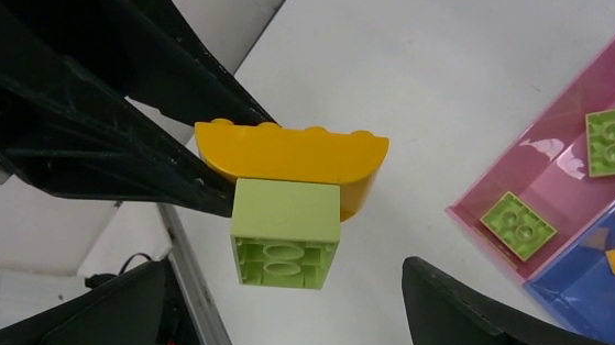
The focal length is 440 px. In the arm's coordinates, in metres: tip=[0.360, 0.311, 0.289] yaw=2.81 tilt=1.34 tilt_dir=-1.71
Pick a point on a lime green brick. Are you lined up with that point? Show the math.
Lime green brick: pixel (286, 233)
Where the gripper would land, going straight down: (282, 267)
Error right in the picture: about 0.019 m
Error up in the picture: about 0.002 m
Picture right, in the arm's axes = (cos(yaw), sin(yaw)) = (cos(2.81), sin(2.81)) = (-0.946, 0.326)
Picture up, in the arm's axes = (-sin(yaw), cos(yaw)) = (-0.326, -0.946)
Move = error right * picture right + error up * picture up = 0.019 * (-0.946, 0.326) + 0.002 * (-0.326, -0.946) = (-0.019, 0.004) m
Target = tip + move = (0.360, 0.311) + (-0.019, 0.004) = (0.341, 0.315) m
Distance to move = sqrt((-0.019)^2 + 0.004^2) = 0.019 m
Lined up (within 0.02 m)? 0.019 < 0.02, so yes
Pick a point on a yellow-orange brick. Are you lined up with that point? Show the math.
Yellow-orange brick: pixel (294, 156)
Where the gripper would land, going straight down: (282, 267)
Error right in the picture: about 0.020 m
Error up in the picture: about 0.029 m
Picture right, in the arm's axes = (cos(yaw), sin(yaw)) = (cos(2.81), sin(2.81)) = (-0.946, 0.326)
Picture up, in the arm's axes = (-sin(yaw), cos(yaw)) = (-0.326, -0.946)
Move = error right * picture right + error up * picture up = 0.020 * (-0.946, 0.326) + 0.029 * (-0.326, -0.946) = (-0.028, -0.021) m
Target = tip + move = (0.360, 0.311) + (-0.028, -0.021) = (0.332, 0.290) m
Distance to move = sqrt((-0.028)^2 + (-0.021)^2) = 0.035 m
Lined up (within 0.02 m)? 0.035 >= 0.02, so no
